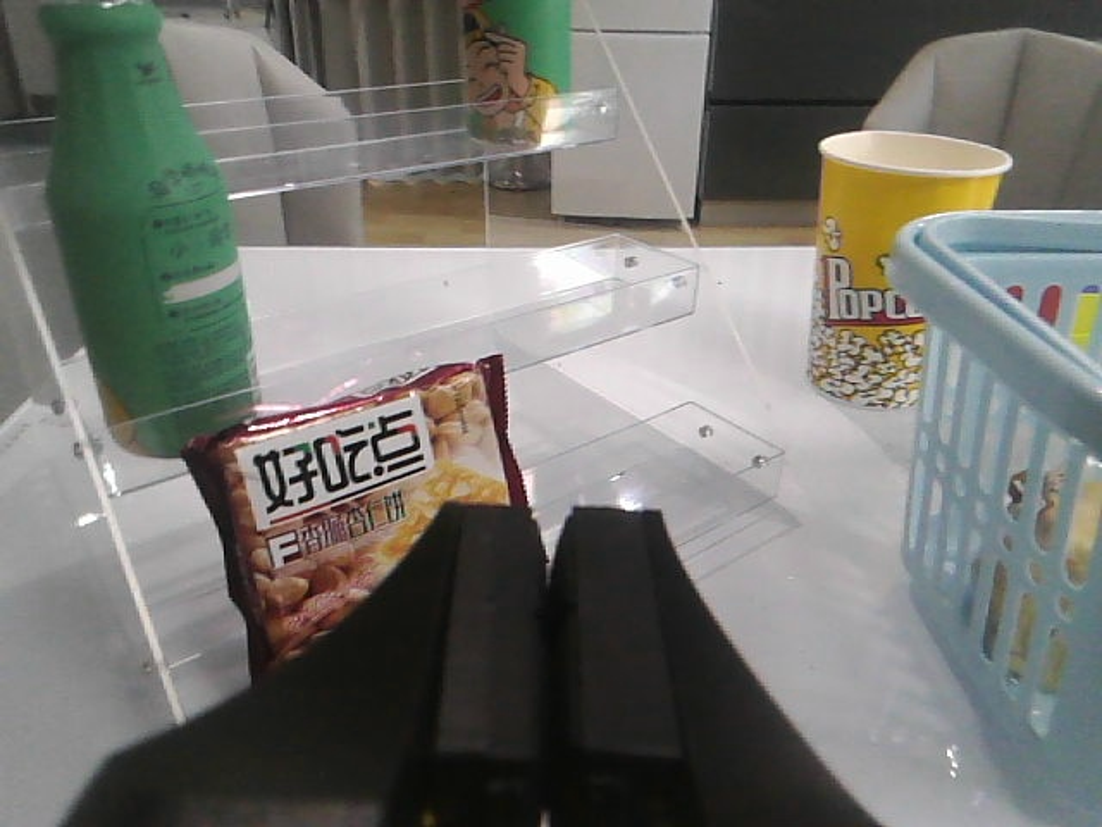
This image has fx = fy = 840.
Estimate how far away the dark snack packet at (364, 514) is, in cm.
37.2
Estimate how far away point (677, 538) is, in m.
0.485
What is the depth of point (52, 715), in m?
0.367
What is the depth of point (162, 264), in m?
0.325
